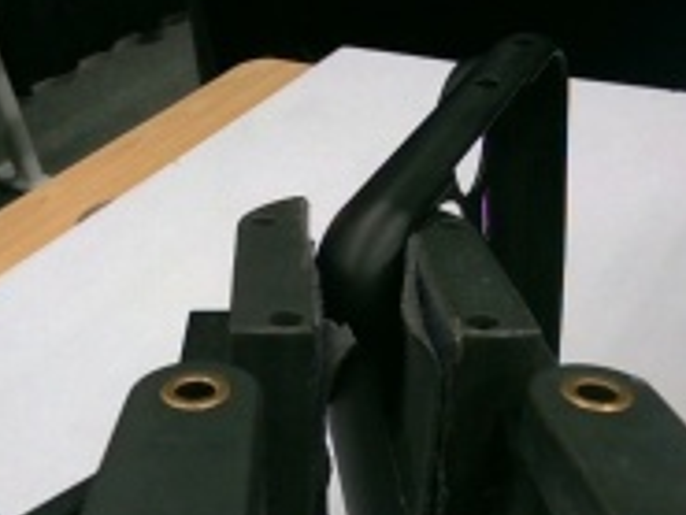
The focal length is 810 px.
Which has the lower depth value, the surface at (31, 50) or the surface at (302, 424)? The surface at (302, 424)
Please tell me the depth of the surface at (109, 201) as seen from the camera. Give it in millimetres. 523 millimetres
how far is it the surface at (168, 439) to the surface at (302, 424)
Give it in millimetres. 20 millimetres
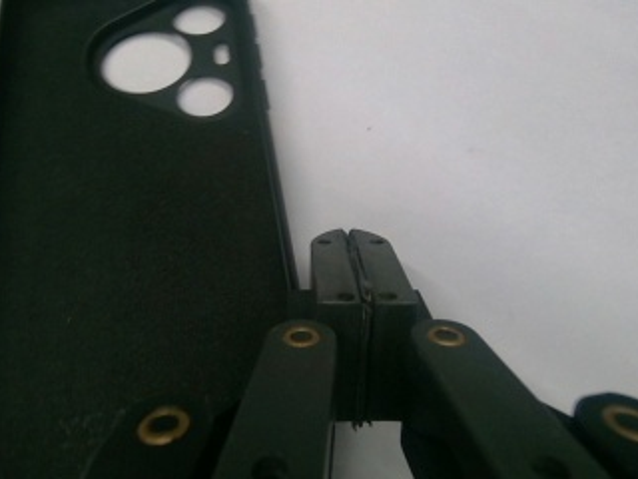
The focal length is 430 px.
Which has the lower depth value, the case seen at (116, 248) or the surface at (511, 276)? The case seen at (116, 248)
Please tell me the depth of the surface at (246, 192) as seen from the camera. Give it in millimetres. 107 millimetres
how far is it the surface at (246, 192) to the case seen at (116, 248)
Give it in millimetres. 33 millimetres
